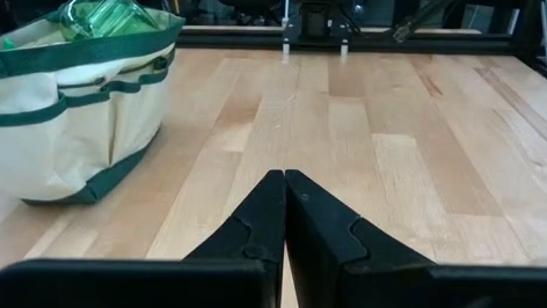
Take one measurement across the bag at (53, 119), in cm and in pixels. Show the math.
Physical span ≈ 16.8 cm
Opposite edges: (50, 15), (57, 202)
Span in pixels = √((57 − 50)² + (202 − 15)²) = 187 px
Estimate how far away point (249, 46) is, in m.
0.734
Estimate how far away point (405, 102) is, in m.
0.503
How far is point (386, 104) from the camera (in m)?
0.498
